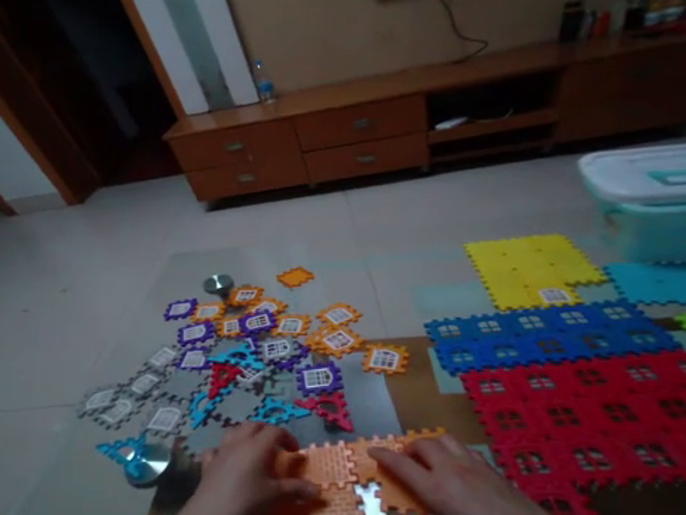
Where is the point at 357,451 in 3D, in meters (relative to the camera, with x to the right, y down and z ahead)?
(0.012, 0.247, 0.438)

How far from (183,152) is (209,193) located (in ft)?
0.894

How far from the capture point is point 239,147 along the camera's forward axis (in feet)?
5.802

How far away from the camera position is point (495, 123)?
185.1 cm

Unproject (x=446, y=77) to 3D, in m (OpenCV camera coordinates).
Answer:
(0.462, -1.094, 2.096)

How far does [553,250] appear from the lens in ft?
2.306

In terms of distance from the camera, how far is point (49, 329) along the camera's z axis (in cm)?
144.2

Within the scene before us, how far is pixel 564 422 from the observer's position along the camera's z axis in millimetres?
451

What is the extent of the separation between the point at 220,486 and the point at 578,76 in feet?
6.281

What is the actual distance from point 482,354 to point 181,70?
1.950 metres

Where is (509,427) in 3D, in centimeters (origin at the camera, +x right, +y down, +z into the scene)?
(15.4, 21.4, 45.0)

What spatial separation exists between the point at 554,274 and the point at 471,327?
0.178 meters

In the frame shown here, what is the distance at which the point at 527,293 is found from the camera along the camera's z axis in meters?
0.629

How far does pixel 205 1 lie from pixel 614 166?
5.702 feet

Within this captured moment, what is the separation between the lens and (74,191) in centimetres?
244.7

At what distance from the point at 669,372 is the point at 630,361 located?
3.3 cm

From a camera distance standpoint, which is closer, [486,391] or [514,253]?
[486,391]

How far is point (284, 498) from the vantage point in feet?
1.155

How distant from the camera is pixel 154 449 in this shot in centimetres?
47.0
